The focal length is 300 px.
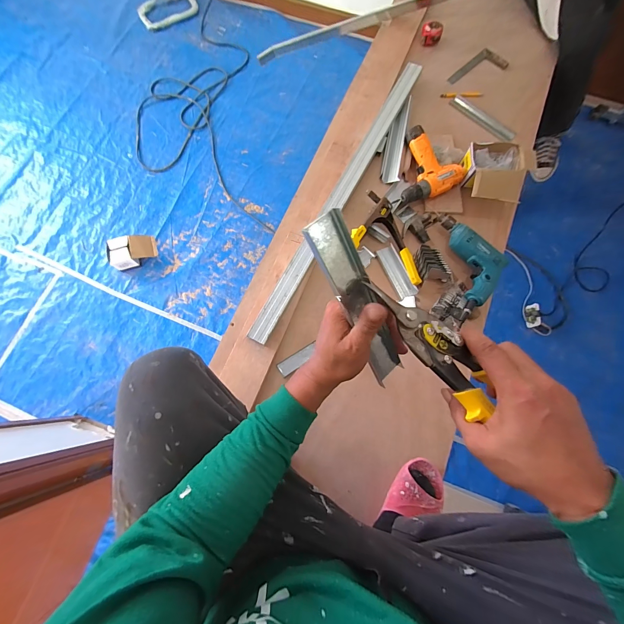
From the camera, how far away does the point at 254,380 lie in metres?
0.704

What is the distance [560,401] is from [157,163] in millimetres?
2064

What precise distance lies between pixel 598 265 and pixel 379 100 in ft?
4.915

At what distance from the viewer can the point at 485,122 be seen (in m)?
0.944

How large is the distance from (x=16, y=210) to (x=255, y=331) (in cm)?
184.4

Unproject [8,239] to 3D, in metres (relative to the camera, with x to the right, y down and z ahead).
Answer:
(-1.626, -0.388, 1.592)

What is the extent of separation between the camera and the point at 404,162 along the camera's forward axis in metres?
0.854

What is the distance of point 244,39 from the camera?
2.003 m

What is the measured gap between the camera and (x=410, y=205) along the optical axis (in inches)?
33.90

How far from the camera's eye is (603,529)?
0.693 ft

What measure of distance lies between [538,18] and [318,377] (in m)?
1.516

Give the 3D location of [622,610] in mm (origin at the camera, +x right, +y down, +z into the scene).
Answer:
(227, 218, 217)

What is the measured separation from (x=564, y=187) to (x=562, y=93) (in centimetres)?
86.0

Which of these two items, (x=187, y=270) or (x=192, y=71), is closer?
(x=187, y=270)

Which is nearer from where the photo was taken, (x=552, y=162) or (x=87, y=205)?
(x=552, y=162)

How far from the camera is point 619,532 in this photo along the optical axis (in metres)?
0.208

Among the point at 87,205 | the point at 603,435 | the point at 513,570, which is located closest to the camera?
the point at 513,570

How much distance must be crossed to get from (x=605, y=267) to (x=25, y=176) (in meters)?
3.207

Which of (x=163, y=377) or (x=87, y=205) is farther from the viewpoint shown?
(x=87, y=205)

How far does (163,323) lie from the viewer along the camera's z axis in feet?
4.899

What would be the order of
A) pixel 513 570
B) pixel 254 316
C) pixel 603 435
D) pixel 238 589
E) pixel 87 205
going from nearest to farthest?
pixel 513 570 → pixel 238 589 → pixel 254 316 → pixel 603 435 → pixel 87 205

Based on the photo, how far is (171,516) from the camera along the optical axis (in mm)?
295

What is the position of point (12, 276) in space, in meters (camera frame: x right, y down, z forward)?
(-1.557, -0.185, 1.545)
